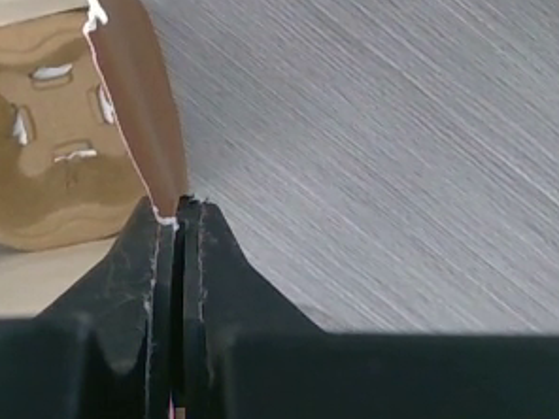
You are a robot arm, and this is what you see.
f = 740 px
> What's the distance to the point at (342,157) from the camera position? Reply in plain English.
Approximately 41.9 centimeters.
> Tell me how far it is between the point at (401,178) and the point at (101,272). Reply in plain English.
~34.1 centimeters
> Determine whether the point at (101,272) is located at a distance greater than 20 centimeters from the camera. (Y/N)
N.
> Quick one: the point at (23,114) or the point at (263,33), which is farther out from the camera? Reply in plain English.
The point at (263,33), I'd say.
